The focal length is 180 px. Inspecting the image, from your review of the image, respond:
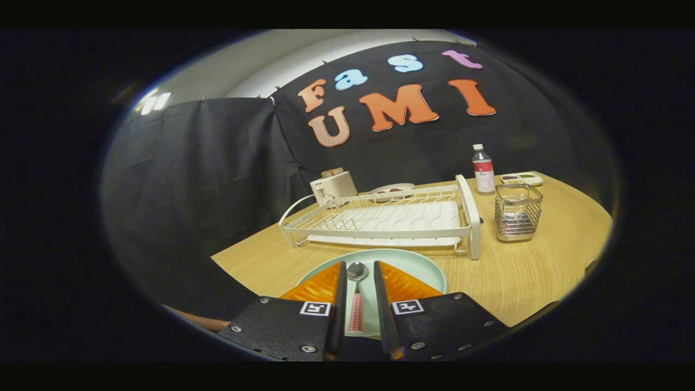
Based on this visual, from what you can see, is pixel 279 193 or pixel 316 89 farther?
pixel 279 193

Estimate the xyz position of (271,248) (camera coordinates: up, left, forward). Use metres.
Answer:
(-0.171, 0.259, 0.513)

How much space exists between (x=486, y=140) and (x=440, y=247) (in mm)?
655

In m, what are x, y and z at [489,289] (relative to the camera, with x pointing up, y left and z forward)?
(-0.134, -0.185, 0.157)

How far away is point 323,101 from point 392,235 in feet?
3.24

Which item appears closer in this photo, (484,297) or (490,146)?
(484,297)

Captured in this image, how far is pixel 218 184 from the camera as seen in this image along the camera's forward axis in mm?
813

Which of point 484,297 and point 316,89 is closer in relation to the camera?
point 484,297

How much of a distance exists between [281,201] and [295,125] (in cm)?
59.7

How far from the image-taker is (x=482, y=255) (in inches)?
9.05

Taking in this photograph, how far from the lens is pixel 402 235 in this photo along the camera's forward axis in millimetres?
281

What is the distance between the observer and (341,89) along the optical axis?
2.624 feet

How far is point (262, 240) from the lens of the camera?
0.63 m

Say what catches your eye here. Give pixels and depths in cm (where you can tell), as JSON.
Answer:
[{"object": "dish rack", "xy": [380, 220], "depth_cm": 48.6}, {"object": "counter", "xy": [520, 272]}, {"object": "bright ceiling light", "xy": [159, 102]}]

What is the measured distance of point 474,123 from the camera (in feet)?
1.88

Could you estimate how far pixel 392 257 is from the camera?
28.2cm

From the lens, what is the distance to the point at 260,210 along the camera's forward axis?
1023mm

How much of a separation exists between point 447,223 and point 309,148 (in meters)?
0.99
